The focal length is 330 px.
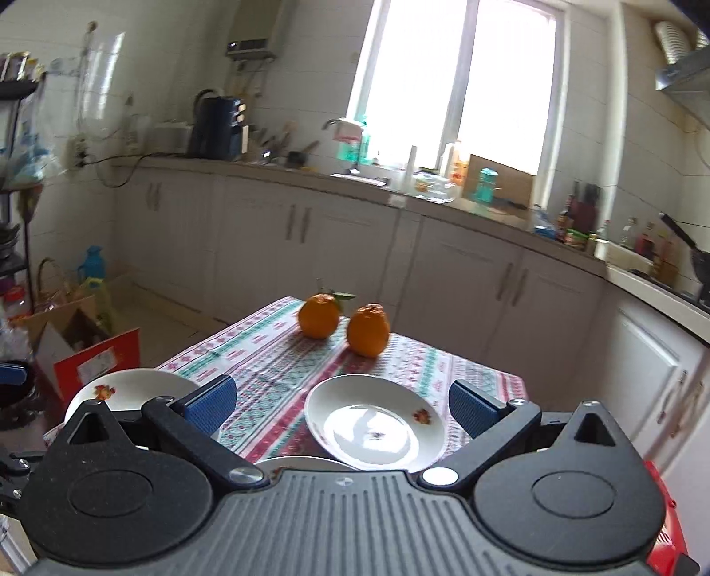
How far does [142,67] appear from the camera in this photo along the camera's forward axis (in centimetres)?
126.4

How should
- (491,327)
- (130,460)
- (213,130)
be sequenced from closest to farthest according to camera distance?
(130,460), (491,327), (213,130)

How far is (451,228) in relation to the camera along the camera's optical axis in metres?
1.090

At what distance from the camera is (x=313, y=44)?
1.418 metres

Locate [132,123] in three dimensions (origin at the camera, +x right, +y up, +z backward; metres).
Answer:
(-1.187, 1.012, -1.362)

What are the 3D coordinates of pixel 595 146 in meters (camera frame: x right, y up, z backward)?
(1.288, 0.808, -1.173)

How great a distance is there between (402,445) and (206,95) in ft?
6.760

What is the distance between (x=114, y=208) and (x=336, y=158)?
1.295m

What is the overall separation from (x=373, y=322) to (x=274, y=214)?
0.870 metres

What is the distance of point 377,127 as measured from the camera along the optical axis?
1.586 m

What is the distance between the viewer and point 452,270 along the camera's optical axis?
1133 millimetres

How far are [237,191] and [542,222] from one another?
4.560 ft

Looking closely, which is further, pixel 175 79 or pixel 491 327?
pixel 175 79

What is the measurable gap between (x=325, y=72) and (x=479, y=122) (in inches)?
33.95

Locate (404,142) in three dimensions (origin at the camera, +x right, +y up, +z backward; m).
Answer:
(0.321, 0.852, -1.571)

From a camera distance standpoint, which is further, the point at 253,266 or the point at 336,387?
the point at 253,266

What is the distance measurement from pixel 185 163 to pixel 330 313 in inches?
47.15

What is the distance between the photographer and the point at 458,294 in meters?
1.151

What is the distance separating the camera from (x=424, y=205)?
3.508 feet

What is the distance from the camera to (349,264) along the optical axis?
4.065 feet

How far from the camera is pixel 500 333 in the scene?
1140 mm

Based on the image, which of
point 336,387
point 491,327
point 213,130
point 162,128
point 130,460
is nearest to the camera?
point 130,460

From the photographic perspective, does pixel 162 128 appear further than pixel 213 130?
Yes
